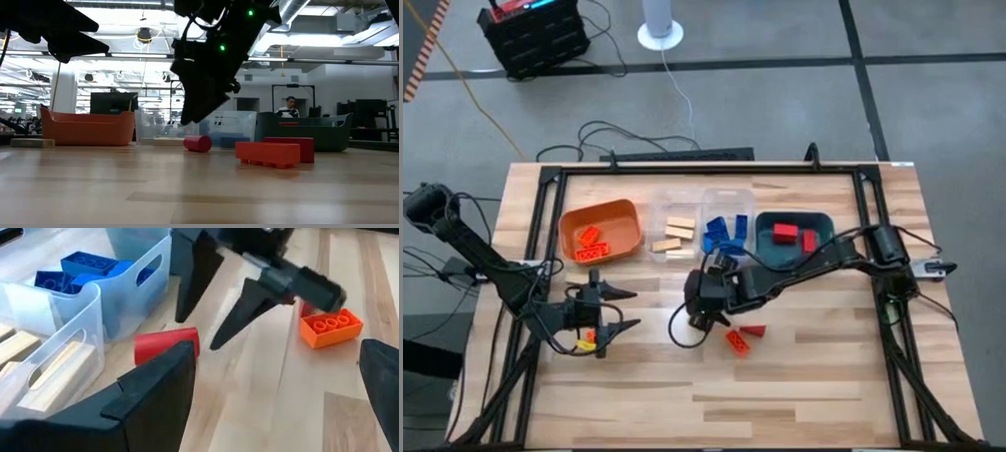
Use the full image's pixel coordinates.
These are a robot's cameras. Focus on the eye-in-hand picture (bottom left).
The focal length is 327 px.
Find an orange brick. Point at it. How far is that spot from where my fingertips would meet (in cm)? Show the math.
Where the fingertips would meet: pixel (277, 356), depth ≈ 11.0 cm
Orange brick: pixel (330, 326), depth ≈ 35.9 cm
Forward = object depth - fingertip depth = 35.9 - 11.0 = 24.9 cm
Right of the fingertips ≈ 8.3 cm
Down from the fingertips ≈ 1.0 cm
Straight-line distance = √(forward² + right² + down²) = √(24.9² + 8.3² + 1.0²) = 26.3 cm
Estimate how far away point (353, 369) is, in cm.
33.8
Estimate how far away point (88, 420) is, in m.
0.057
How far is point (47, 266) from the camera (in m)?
0.446
